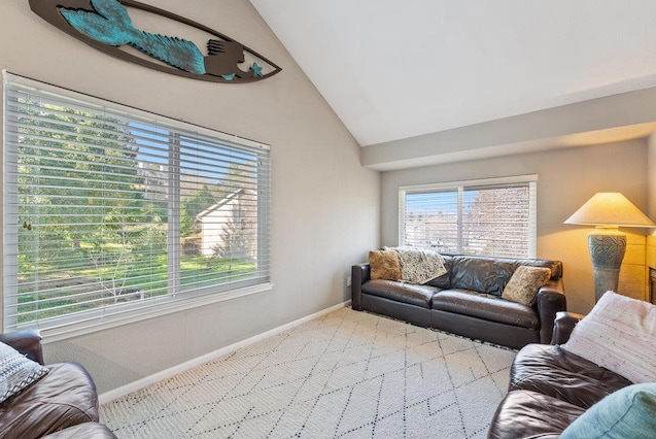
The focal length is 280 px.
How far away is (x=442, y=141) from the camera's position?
3.66 m

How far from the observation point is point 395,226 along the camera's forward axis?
471 cm

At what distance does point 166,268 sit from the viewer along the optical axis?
2291mm

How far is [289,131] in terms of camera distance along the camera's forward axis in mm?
3251

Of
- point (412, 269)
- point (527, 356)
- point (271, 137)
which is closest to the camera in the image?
point (527, 356)

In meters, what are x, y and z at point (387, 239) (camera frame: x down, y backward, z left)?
(0.34, -4.82, -1.02)

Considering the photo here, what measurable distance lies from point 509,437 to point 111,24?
3.20 m

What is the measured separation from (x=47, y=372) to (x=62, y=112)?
154 centimetres

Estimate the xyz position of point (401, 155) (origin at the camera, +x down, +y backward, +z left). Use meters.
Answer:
(-0.92, -4.03, -1.05)

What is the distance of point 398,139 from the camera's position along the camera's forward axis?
4.03 metres

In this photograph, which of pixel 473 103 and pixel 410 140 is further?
pixel 410 140

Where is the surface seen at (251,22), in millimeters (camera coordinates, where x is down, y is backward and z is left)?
(-2021, -2888, 780)

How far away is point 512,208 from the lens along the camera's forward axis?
3.70 m

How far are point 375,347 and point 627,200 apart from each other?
282cm

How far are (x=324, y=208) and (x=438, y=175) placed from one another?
1880 mm

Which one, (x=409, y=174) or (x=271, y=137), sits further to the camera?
(x=409, y=174)

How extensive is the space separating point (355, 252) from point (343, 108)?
2.07 meters

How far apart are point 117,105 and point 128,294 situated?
137 centimetres

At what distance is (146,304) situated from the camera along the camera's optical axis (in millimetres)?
2166

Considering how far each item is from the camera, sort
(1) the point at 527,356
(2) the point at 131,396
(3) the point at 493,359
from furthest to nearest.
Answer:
(3) the point at 493,359
(2) the point at 131,396
(1) the point at 527,356

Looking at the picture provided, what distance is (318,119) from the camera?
12.0 ft

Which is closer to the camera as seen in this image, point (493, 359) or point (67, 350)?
point (67, 350)

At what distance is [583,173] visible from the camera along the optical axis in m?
3.23
